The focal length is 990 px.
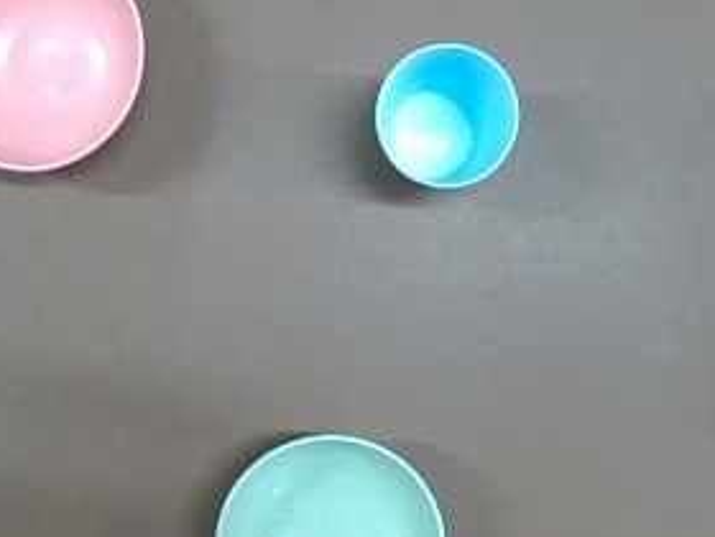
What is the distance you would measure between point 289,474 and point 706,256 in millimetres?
292

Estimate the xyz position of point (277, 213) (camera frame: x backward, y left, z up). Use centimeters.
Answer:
(-61.7, 5.0, 3.3)

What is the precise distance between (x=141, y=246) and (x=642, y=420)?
33.2 centimetres

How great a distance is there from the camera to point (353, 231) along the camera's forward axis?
2.031ft

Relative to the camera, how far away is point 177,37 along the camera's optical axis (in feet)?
2.02

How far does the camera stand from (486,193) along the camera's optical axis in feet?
2.04

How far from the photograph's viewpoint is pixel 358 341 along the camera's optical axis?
619mm

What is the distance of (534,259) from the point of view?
62.3cm

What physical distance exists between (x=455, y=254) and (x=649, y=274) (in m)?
0.12

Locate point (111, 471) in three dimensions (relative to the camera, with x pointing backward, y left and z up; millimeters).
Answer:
(-613, 157, -129)

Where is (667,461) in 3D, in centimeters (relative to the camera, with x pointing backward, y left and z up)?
(-62.5, -19.6, -12.3)

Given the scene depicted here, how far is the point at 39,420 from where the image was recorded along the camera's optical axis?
61.1cm

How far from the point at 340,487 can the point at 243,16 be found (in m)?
0.29

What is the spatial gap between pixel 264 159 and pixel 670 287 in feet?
0.87

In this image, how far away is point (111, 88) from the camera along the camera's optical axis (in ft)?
1.95

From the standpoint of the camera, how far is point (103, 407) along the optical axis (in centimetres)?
61.3

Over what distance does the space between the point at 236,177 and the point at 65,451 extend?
7.99 inches

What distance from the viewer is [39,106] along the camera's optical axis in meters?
0.60
